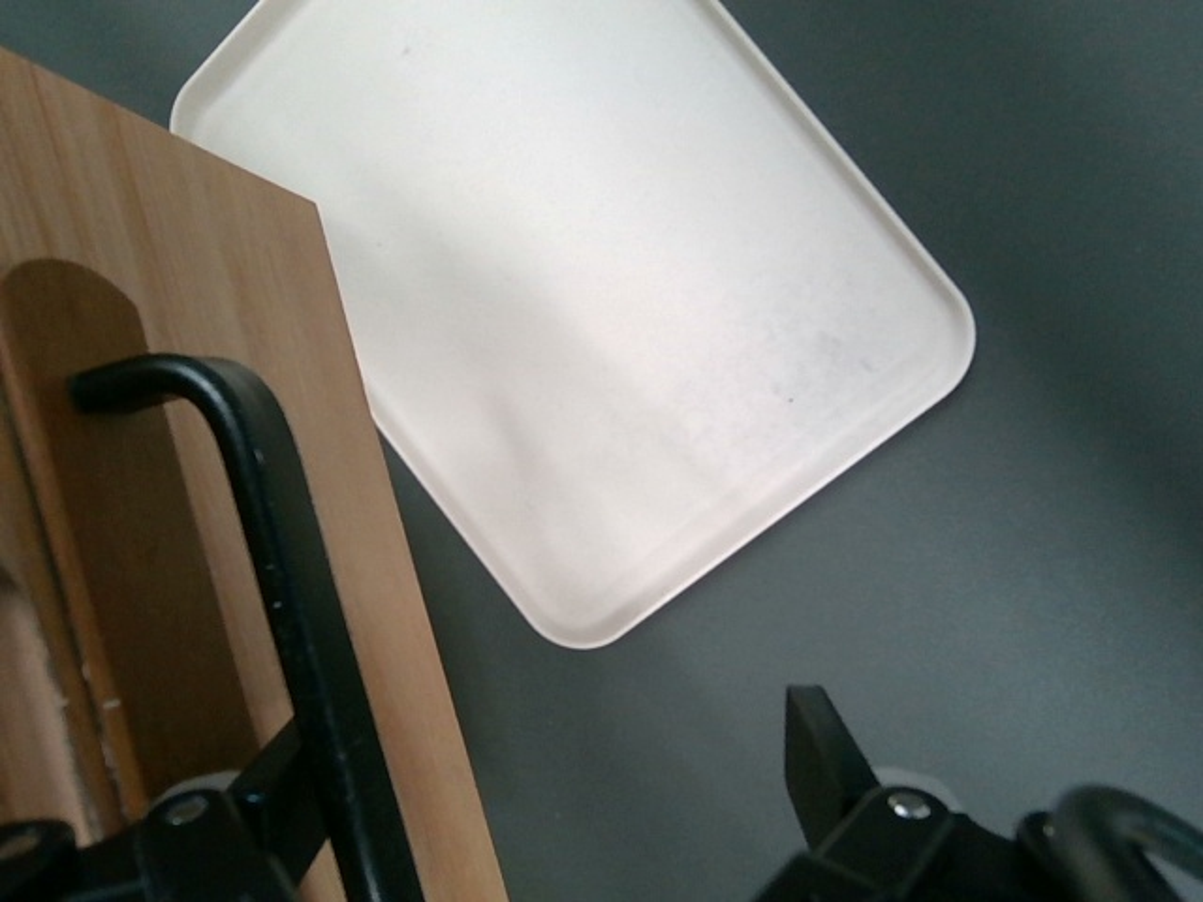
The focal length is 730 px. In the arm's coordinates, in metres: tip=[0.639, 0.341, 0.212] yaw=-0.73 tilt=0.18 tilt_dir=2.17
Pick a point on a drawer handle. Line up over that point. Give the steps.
Drawer handle: at (284, 566)
Where the gripper would land: (669, 515)
Error right in the image ~ -0.034 m
Error up in the image ~ 0.039 m, ignoring height (the point only appears below the landing spot because of the viewpoint)
Image right, in the arm's axes = (cos(yaw), sin(yaw)) = (cos(-0.73), sin(-0.73)) = (0.745, -0.667)
Image up, in the arm's axes = (-sin(yaw), cos(yaw)) = (0.667, 0.745)
Move = error right * image right + error up * image up = -0.034 * (0.745, -0.667) + 0.039 * (0.667, 0.745) = (0.001, 0.052) m
New position = tip + move = (0.639, 0.341) + (0.001, 0.052) = (0.640, 0.393) m
Length of the move = sqrt(0.001**2 + 0.052**2) = 0.052 m
Lined up before moving (within 0.02 m)? 0.052 >= 0.02, so no
